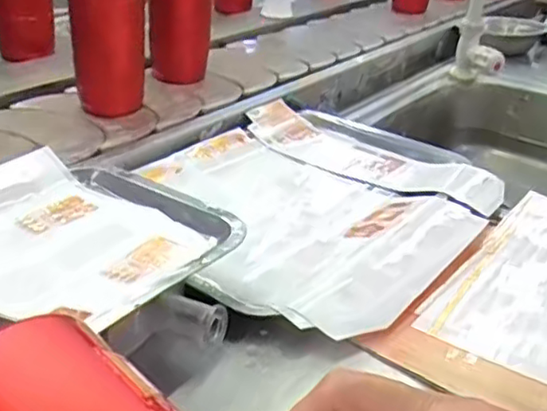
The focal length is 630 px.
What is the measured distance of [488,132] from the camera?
3.285 feet

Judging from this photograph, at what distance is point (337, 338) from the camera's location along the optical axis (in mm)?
441

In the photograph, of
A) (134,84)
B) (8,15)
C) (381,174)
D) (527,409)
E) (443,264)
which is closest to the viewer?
(527,409)

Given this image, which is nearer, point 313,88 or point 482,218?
point 482,218

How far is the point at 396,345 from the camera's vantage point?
0.44m

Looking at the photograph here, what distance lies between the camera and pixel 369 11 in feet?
4.15

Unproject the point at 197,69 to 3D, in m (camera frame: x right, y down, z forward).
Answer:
(-0.102, -0.184, 0.859)

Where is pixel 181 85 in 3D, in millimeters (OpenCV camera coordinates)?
(-124, -161, 852)

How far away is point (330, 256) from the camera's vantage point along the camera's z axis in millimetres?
526

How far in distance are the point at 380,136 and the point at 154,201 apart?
325mm

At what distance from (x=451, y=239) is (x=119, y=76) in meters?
0.42

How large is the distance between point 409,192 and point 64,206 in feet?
1.07

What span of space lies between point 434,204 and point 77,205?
1.037ft

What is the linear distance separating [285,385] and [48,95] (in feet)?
1.71

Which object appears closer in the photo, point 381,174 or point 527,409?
point 527,409

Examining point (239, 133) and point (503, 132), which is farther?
point (503, 132)

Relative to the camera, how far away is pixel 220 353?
429 millimetres

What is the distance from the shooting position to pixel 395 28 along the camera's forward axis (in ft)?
4.42

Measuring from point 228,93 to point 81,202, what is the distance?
0.34m

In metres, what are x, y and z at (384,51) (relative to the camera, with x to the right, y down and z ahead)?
(0.180, -0.250, 1.020)

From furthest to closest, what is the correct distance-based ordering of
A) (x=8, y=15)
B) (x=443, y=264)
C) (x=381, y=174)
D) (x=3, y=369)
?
(x=8, y=15) > (x=381, y=174) > (x=443, y=264) > (x=3, y=369)

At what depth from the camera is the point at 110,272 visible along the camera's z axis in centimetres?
43.8

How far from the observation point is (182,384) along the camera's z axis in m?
0.42
